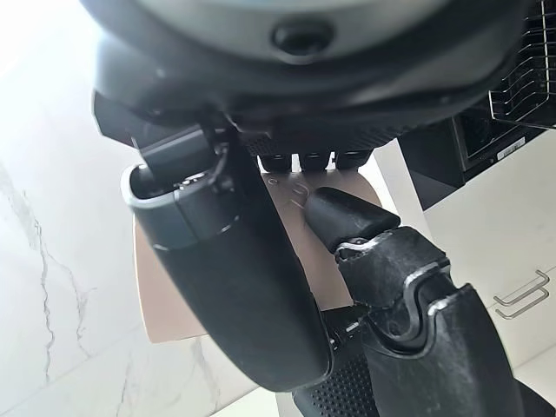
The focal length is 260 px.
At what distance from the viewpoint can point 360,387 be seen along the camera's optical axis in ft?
0.42

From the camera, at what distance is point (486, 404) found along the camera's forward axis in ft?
0.21

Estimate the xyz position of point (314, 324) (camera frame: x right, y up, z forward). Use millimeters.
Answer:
(12, -33, 82)

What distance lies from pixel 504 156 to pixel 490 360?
0.55 m

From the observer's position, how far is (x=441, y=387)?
7.2 cm

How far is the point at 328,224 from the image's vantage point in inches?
3.88

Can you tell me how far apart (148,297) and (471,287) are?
12.0 centimetres

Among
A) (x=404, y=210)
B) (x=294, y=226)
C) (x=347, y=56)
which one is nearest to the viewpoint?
(x=347, y=56)

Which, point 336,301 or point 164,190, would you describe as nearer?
point 164,190

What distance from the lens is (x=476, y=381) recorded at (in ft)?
0.22

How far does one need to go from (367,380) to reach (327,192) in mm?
96

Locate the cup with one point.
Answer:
[163,300]

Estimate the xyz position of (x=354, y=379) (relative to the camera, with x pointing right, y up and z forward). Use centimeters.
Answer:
(3.9, -8.1, 13.2)

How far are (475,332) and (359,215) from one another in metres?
0.04

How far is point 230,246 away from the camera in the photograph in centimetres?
6.3

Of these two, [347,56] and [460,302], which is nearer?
[347,56]

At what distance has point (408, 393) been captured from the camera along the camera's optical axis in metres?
0.08

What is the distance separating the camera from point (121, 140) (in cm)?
5.8
